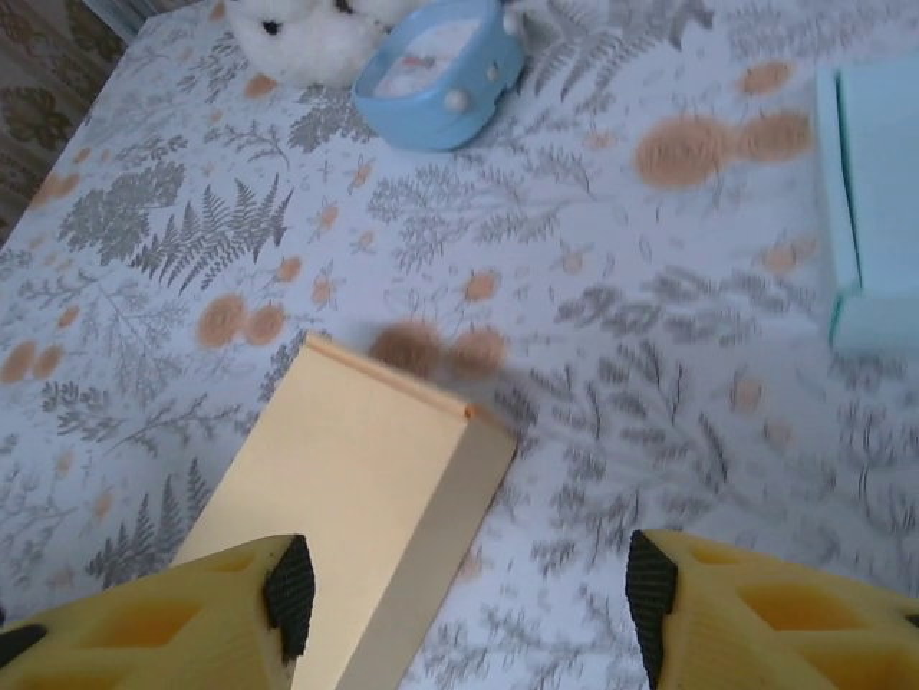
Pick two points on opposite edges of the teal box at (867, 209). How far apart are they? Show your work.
Real size ≈ 10.8 cm
Opposite edges: (867, 65), (867, 351)
Size in pixels = 351 − 65 = 286 px
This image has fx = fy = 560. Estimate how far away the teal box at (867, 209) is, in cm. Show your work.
Depth = focal length × real size / size in pixels = 560 × 10.8 / 286 = 21.1 cm
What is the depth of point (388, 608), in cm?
20.2
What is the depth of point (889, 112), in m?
0.20
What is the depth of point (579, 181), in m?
0.29
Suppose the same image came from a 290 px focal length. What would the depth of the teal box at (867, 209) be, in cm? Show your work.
Depth = focal length × real size / size in pixels = 290 × 10.8 / 286 = 11.0 cm
